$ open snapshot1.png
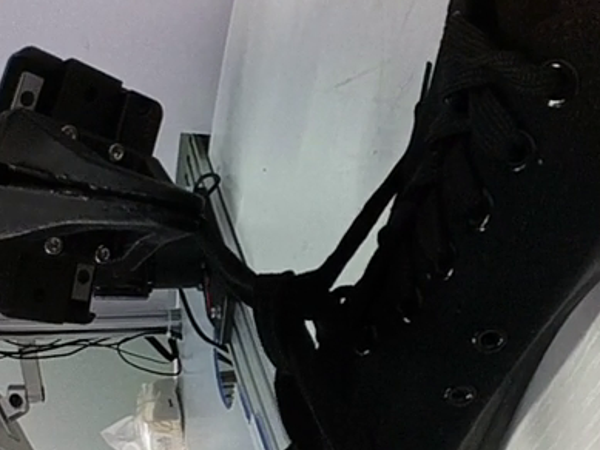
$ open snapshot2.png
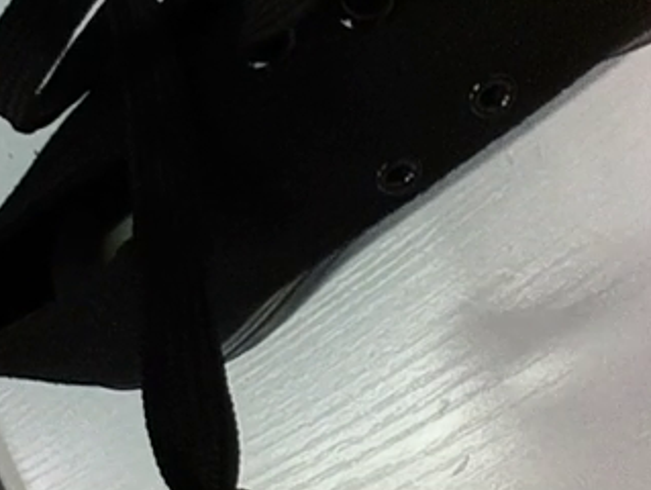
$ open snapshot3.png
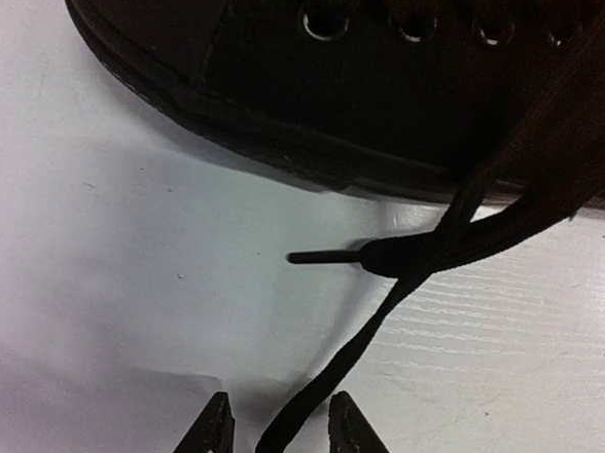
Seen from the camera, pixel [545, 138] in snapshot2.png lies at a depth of six inches.
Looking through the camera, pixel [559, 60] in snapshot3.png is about two inches away.
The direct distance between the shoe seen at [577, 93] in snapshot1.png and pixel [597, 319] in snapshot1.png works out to three inches.
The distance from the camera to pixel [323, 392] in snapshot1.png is six inches.
